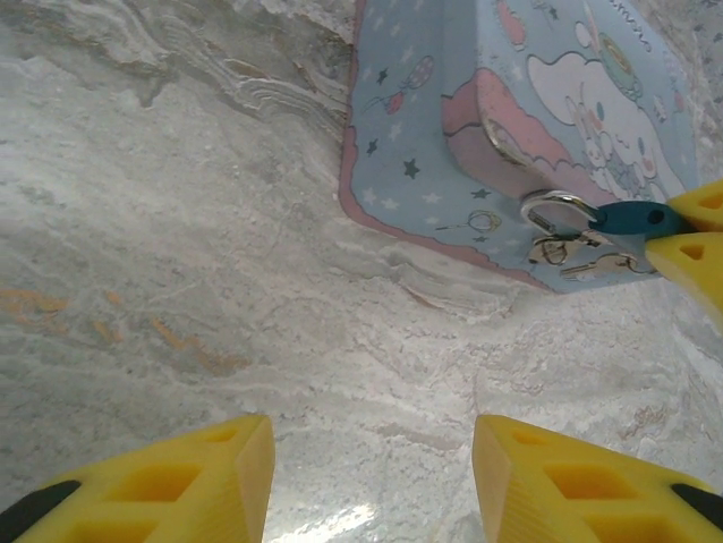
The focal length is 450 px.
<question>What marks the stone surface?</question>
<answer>It has wavy grey and white veining with some orange-brown streaks.</answer>
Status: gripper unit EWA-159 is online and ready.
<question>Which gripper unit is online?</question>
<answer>EWA-159</answer>
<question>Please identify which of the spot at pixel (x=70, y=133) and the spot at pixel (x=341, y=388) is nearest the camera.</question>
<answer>the spot at pixel (x=70, y=133)</answer>
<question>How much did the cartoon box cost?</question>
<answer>Can't tell from the photo.</answer>
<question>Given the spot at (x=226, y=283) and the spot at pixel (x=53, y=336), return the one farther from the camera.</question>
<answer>the spot at (x=226, y=283)</answer>
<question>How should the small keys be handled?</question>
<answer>Grip them gently and don't drop them.</answer>
